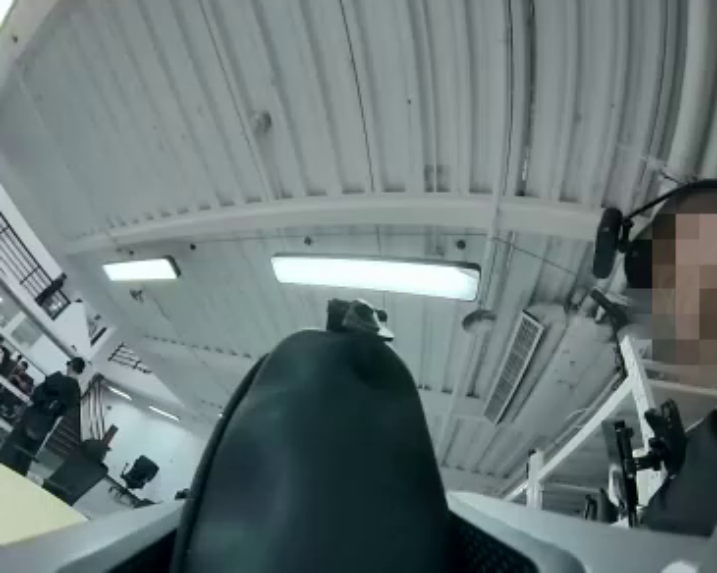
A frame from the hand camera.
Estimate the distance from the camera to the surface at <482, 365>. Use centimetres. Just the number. 243
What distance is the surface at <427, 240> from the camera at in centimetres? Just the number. 188
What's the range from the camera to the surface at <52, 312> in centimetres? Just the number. 646
